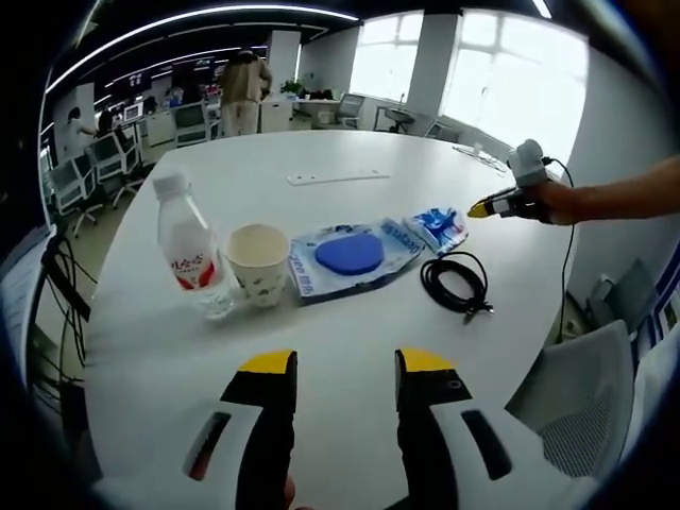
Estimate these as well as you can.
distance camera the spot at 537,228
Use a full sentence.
The photo places the spot at 537,228 at a depth of 57.5 cm.

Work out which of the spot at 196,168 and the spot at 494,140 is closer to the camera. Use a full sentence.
Of the spot at 494,140 and the spot at 196,168, the one nearer the lens is the spot at 196,168.

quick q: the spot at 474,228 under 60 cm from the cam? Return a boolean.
True

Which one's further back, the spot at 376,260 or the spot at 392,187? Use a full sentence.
For the spot at 376,260 versus the spot at 392,187, the deeper object is the spot at 392,187.

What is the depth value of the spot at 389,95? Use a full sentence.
The photo places the spot at 389,95 at a depth of 303.8 cm.

